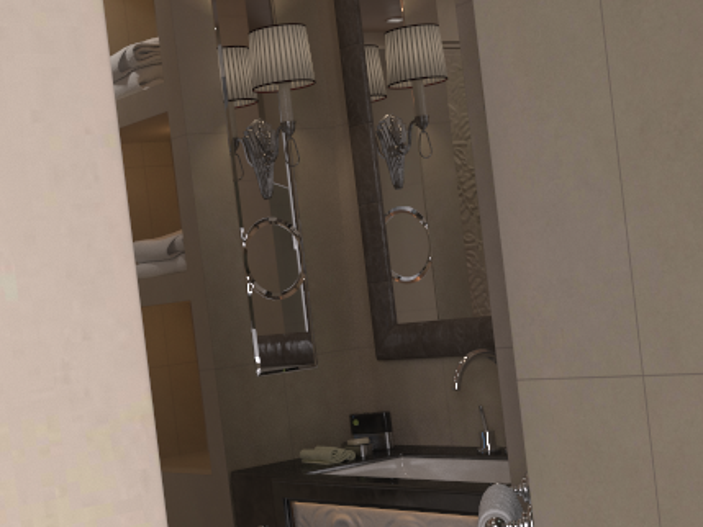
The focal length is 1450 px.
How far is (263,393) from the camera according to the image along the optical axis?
13.1 feet

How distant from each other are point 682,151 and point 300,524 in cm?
218

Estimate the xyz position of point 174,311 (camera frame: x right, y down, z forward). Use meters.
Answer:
(-0.57, 0.15, 4.65)

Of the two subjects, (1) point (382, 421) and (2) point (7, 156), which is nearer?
(2) point (7, 156)

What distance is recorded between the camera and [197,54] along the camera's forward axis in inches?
156

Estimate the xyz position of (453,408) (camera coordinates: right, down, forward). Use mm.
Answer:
(270, 389, 3931)

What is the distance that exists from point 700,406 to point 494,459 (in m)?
2.00

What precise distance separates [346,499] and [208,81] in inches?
49.4

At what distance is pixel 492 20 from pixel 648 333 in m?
0.44

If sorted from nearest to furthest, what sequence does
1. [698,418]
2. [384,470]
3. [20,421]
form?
[20,421], [698,418], [384,470]

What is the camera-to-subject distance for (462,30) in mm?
2726

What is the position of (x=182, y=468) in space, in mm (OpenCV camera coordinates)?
(-493, 602, 4210)

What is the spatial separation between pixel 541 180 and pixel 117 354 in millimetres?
1253

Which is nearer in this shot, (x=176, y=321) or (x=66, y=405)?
(x=66, y=405)

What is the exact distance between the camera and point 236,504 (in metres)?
3.89

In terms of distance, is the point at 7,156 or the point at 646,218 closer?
the point at 7,156

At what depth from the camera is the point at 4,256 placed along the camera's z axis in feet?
1.94

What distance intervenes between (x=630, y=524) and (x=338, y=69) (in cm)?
261

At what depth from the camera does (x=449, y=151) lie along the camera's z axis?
12.6 feet

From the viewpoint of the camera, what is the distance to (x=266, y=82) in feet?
12.8

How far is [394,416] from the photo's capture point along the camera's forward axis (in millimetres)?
4124

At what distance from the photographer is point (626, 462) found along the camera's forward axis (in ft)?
5.74

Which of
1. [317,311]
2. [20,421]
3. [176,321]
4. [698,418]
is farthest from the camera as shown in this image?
[176,321]
